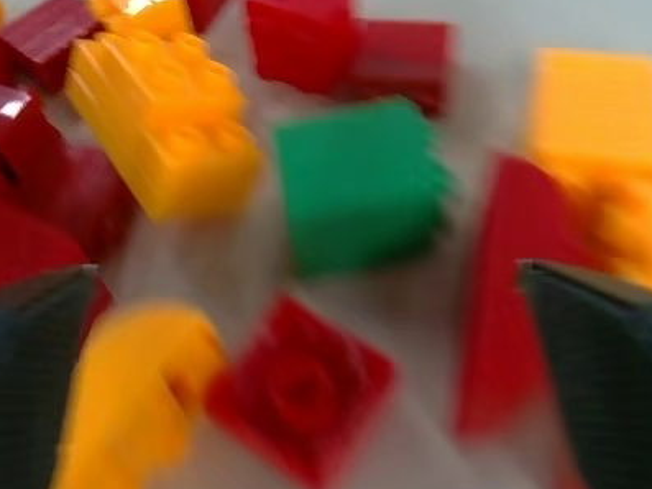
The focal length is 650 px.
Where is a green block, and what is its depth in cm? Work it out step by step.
Location: (363, 181)
Endpoints: (284, 202), (444, 170)
Apparent size = √((444 - 284)² + (202 - 170)²) = 163 px
Actual size ≈ 3.8 cm
Distance = focal length × actual size / apparent size = 650 × 3.8 / 163 = 15.2 cm
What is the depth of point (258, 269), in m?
0.173
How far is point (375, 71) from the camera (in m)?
0.191
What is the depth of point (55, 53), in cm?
21.0
